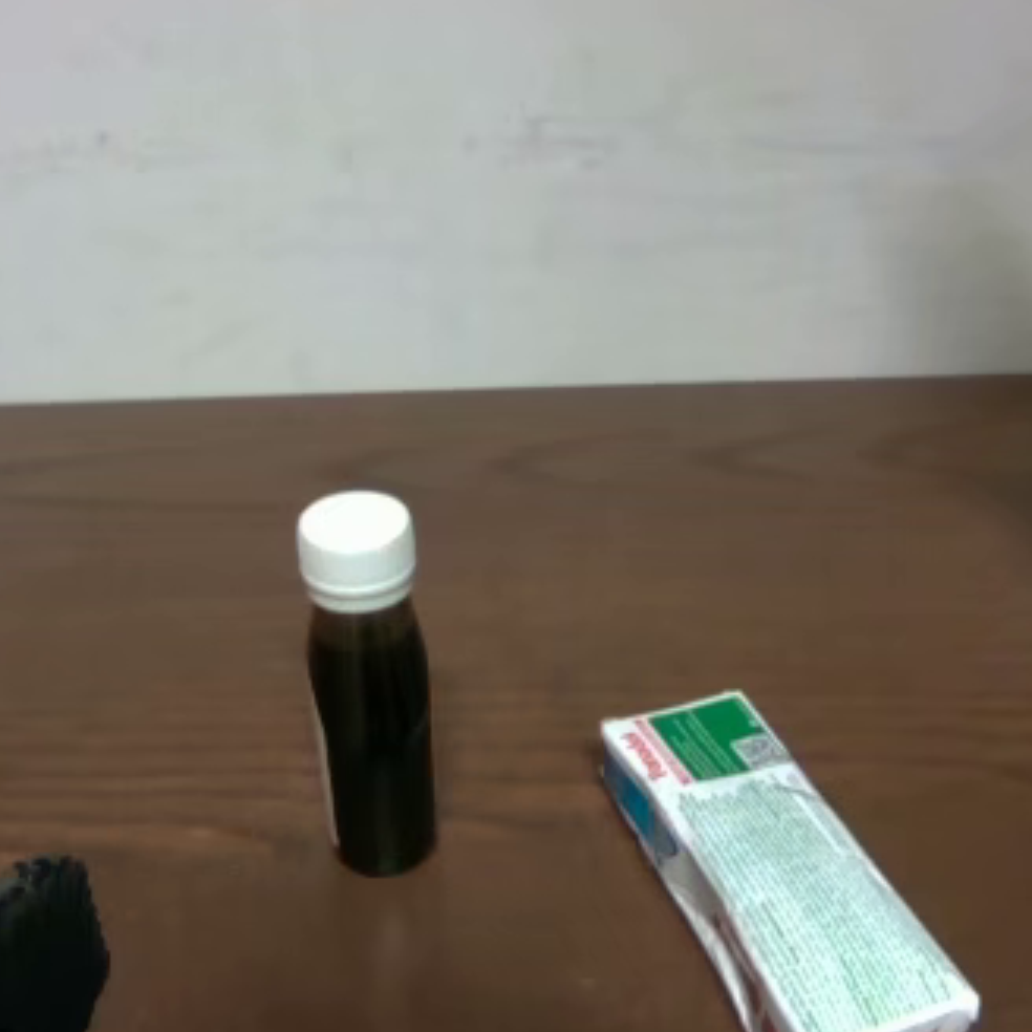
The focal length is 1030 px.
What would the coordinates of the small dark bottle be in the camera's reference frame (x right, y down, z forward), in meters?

-0.052, -0.002, 0.258

